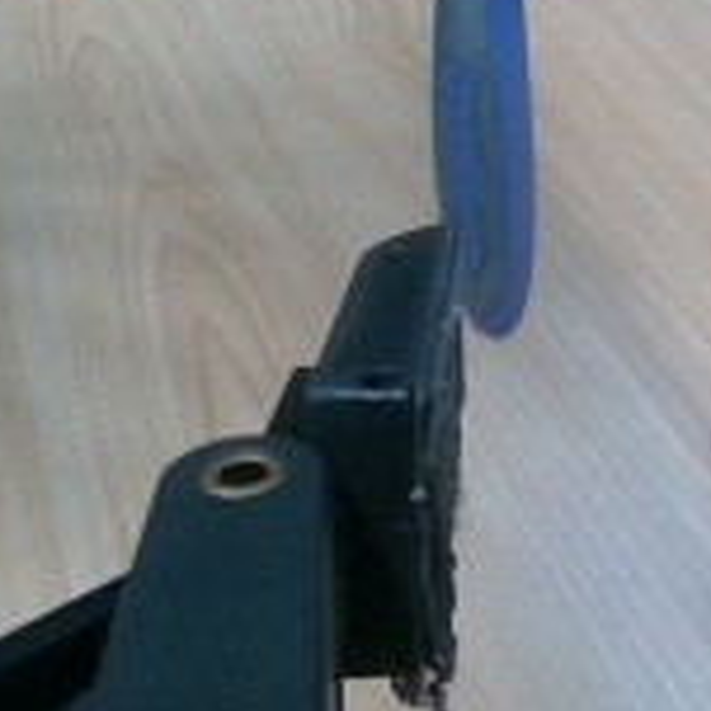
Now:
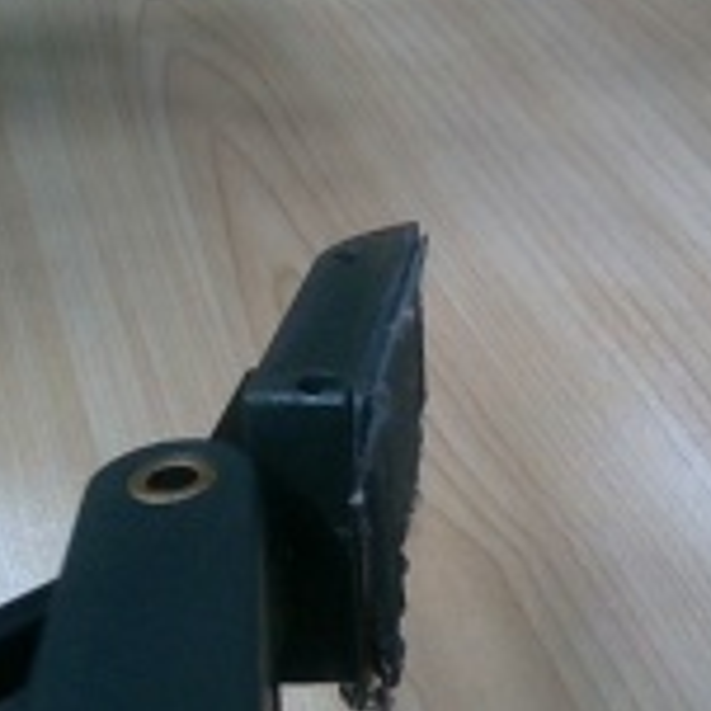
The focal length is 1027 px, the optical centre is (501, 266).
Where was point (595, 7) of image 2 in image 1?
[546, 216]
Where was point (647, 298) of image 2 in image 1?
[572, 497]
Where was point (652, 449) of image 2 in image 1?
[567, 638]
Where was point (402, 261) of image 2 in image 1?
on the gripper
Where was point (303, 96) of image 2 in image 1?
[282, 288]
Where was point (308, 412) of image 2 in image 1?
on the gripper
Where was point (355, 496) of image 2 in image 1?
on the gripper
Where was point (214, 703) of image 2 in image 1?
on the gripper
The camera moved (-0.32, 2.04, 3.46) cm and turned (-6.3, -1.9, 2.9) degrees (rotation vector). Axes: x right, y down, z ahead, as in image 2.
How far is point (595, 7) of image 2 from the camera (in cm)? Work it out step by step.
Same point in image 1: (546, 216)
Lens distortion: small
Without the rotation = (546, 216) rotated by (6.3, 1.9, -2.9) degrees = (575, 98)
Disparity in y = 98 - 7 = 91 px
Pixels from centre = 98 - 266 = -168 px
Depth = (focal length · move down - pixels from centre · move ahead) / disparity = (1027 · 2.04 - (-168) · 3.46) / 91 = (2095.08 - (-581.28)) / 91 = 2676.36 / 91 = 29.4 cm
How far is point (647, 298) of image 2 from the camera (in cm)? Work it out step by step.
Same point in image 1: (572, 497)
Lens distortion: small
Without the rotation = (572, 497) rotated by (6.3, 1.9, -2.9) degrees = (613, 377)
Disparity in y = 377 - 298 = 79 px
Pixels from centre = 377 - 266 = 111 px
Depth = (focal length · move down - pixels from centre · move ahead) / disparity = (1027 · 2.04 - 111 · 3.46) / 79 = (2095.08 - 384.06) / 79 = 1711.02 / 79 = 21.7 cm
